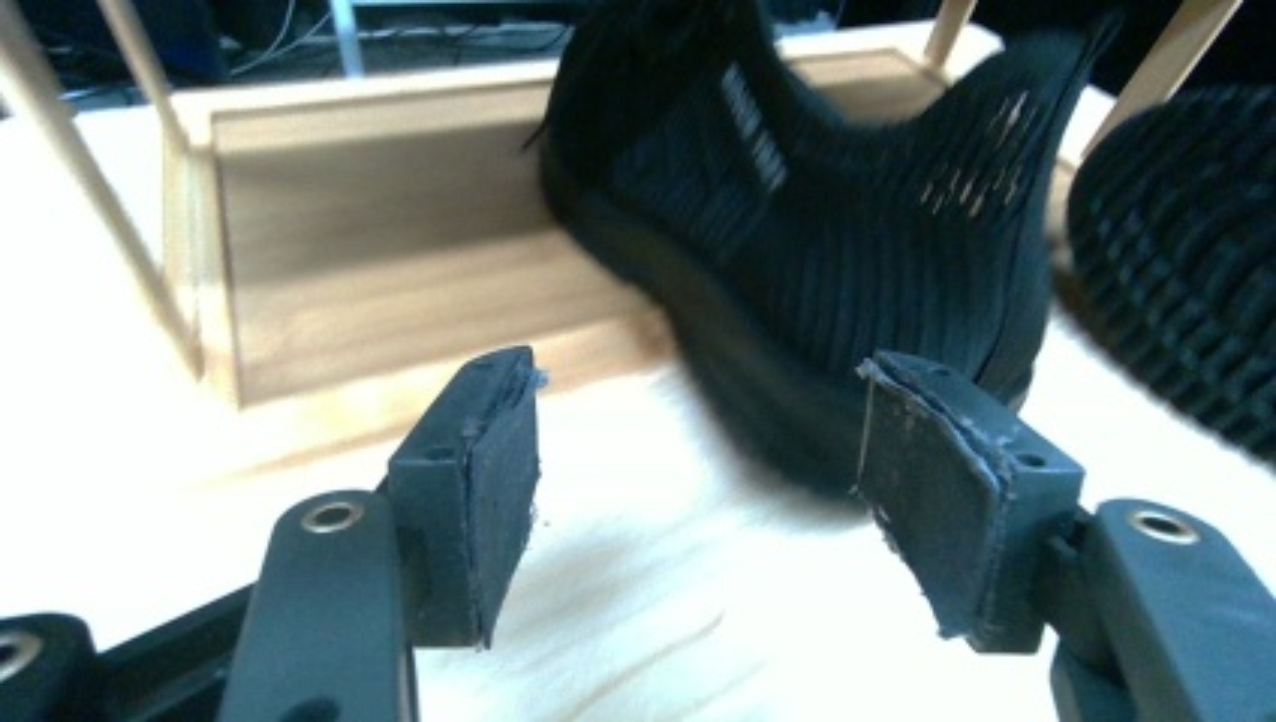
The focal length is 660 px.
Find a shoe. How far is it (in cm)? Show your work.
Location: (1172, 197)
Edge pixels: (1172, 100), (1172, 401)
Apparent size = 401 - 100 = 301 px
Physical size: about 11.6 cm
Distance from the camera = focal length * physical size / apparent size = 660 * 11.6 / 301 = 25.4 cm
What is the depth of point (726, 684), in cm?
17.2
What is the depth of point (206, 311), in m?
0.224
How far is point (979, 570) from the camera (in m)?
0.074
